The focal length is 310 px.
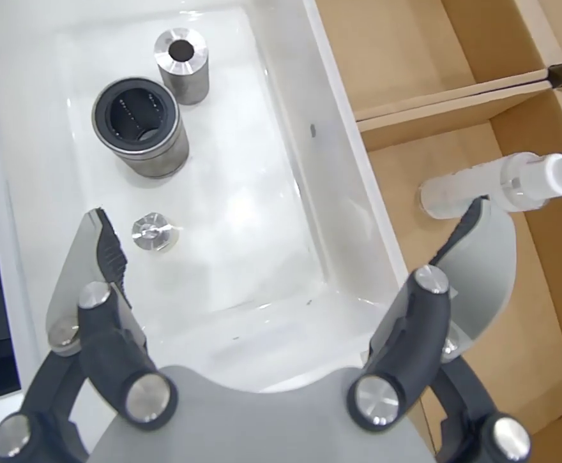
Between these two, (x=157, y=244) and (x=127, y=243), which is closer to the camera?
(x=157, y=244)

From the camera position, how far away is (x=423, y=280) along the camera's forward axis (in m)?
0.086

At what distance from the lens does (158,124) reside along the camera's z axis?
23.6 centimetres

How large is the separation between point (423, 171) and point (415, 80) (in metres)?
0.094

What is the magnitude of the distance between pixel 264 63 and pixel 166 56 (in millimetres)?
96

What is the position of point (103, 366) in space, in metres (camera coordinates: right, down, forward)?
(-0.040, 0.031, 0.072)

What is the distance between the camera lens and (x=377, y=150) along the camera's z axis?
27.8 cm

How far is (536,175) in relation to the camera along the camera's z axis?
0.584 ft

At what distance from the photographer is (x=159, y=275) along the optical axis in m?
0.242

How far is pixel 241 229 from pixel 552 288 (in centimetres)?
31.9

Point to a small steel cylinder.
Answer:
(183,65)

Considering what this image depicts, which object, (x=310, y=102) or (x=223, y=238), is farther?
(x=223, y=238)

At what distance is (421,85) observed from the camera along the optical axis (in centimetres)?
28.8

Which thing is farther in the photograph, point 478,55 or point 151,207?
point 478,55

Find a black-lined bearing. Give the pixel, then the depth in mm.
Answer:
(140,130), 234 mm

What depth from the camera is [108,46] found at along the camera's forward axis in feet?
0.774

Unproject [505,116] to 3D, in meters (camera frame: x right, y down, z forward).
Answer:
(0.225, -0.114, 0.285)

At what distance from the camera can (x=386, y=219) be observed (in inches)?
6.86

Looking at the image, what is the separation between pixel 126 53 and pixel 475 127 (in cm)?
34.4
